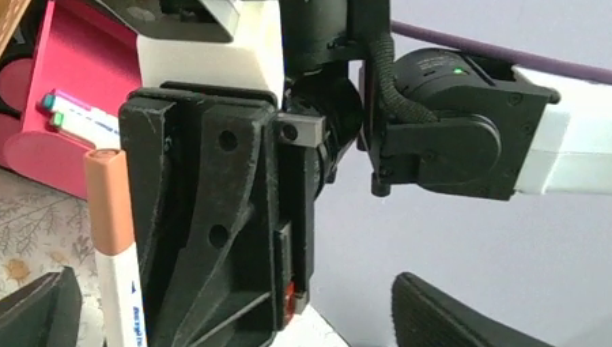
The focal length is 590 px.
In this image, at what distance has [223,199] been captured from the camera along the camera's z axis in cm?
19.9

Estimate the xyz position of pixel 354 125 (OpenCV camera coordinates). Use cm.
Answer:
(2.4, -2.4, 30.9)

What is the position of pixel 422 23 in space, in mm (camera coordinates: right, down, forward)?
(137, -178, 730)

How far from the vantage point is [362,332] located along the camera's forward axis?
804mm

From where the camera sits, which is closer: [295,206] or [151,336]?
[151,336]

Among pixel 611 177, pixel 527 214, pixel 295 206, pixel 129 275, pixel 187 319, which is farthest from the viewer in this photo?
pixel 527 214

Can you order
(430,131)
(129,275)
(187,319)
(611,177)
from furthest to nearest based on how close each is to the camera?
(611,177), (430,131), (187,319), (129,275)

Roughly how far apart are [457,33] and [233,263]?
575 millimetres

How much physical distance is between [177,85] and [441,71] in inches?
5.57

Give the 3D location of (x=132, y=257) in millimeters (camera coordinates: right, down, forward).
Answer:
(-54, 26, 175)

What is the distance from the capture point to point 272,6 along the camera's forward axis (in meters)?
0.212

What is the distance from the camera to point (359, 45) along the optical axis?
278 millimetres

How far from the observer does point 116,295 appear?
0.174 meters

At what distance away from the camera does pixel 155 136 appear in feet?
0.672

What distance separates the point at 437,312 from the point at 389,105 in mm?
172

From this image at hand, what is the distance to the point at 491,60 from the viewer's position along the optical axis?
33.0 centimetres

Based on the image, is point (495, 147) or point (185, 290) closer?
point (185, 290)

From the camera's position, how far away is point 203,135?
199mm

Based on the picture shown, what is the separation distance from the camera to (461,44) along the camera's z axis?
0.355m

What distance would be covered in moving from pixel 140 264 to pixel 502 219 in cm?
61.0

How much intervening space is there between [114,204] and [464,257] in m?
0.650

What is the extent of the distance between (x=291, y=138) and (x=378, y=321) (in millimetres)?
631
